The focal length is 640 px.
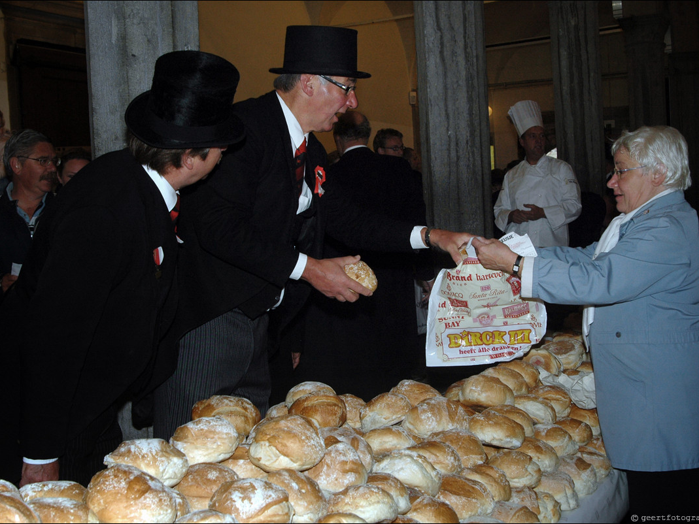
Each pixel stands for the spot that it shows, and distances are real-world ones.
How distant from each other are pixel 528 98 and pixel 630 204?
1708 centimetres

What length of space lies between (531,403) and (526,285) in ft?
1.52

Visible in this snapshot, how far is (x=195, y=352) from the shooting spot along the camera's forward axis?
2482mm

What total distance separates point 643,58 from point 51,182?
11483 millimetres

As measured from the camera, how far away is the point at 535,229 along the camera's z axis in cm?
563

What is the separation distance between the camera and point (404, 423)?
2203 mm

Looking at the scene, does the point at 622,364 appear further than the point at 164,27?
No

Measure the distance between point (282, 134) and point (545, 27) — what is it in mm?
16838

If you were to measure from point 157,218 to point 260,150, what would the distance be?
59 centimetres

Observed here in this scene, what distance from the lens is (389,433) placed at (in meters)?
2.06

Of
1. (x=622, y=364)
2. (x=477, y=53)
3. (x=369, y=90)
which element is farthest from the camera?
(x=369, y=90)

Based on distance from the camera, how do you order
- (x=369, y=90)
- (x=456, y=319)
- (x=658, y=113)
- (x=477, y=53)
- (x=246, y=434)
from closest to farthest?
(x=246, y=434) → (x=456, y=319) → (x=477, y=53) → (x=658, y=113) → (x=369, y=90)

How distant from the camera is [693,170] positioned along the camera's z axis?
49.2 ft

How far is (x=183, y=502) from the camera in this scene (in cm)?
154

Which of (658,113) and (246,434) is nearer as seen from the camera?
(246,434)

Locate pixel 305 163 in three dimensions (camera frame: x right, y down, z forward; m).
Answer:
(-0.19, -0.44, 2.86)

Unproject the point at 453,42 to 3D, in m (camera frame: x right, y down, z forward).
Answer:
(0.70, -1.48, 4.36)

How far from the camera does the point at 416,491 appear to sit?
5.78 ft

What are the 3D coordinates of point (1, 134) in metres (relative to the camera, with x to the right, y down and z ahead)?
(-3.06, -1.13, 5.67)

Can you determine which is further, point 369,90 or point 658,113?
point 369,90

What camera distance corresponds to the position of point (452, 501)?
5.72 ft

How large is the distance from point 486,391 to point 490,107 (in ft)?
56.8

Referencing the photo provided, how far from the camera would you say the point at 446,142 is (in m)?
4.46
